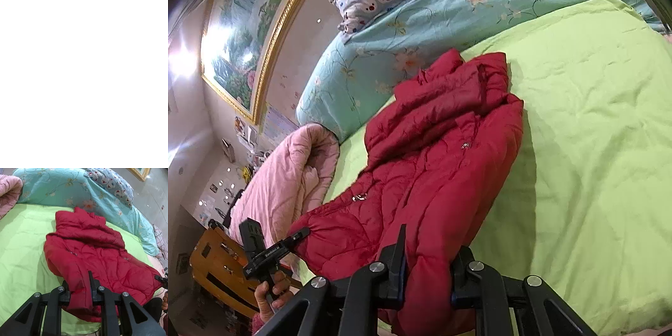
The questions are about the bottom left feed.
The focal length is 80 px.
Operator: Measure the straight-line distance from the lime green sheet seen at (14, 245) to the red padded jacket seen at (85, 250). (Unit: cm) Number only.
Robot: 31.3
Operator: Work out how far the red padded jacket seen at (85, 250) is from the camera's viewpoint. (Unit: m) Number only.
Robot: 0.345
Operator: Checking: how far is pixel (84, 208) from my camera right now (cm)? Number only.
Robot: 55.7
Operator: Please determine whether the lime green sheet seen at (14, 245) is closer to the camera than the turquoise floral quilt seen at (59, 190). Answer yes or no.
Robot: Yes.
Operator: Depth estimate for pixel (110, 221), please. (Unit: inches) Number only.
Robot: 26.5
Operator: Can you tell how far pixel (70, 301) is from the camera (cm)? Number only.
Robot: 6.6
